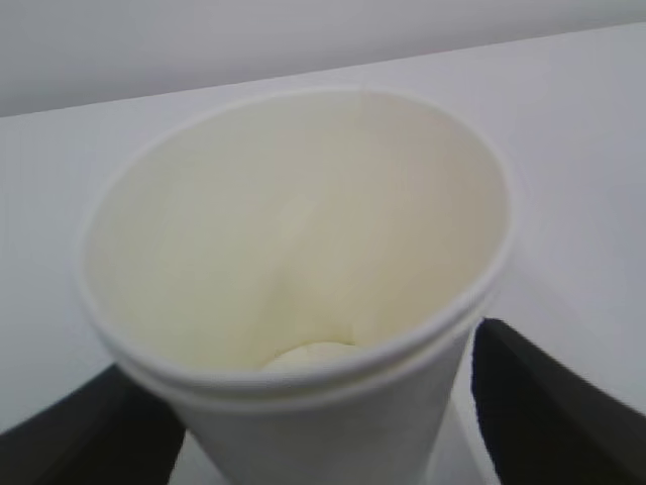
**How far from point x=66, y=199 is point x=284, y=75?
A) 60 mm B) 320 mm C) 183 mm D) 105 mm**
C

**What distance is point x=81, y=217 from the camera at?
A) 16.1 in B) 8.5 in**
B

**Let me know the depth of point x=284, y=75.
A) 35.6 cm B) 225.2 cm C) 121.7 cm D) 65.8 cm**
A

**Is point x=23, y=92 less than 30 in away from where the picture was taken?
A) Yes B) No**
A

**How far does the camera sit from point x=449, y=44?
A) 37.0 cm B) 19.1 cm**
A

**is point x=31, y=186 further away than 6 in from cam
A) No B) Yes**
B

